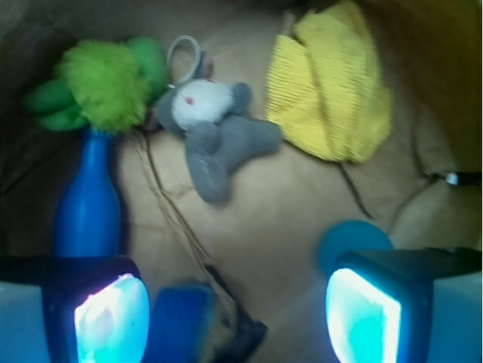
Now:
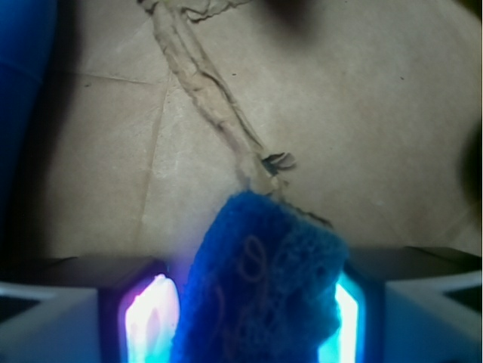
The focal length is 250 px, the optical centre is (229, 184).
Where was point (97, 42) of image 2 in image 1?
[132, 208]
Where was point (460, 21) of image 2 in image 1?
[315, 177]
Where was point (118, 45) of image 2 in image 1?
[141, 210]
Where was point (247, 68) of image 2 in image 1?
[200, 218]
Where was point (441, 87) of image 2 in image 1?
[296, 217]
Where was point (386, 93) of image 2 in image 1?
[266, 224]
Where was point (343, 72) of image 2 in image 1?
[244, 217]
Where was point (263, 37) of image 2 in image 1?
[207, 203]
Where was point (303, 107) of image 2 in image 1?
[226, 234]
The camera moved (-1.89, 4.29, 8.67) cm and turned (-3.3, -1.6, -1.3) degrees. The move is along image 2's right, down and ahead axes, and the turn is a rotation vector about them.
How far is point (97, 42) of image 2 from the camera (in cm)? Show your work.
In image 1: (132, 208)
Lens distortion: too large to triangulate
Depth by eye: about 6.4 cm
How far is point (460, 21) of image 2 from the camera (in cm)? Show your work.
In image 1: (315, 177)
Lens distortion: too large to triangulate
Depth by eye: about 7.1 cm
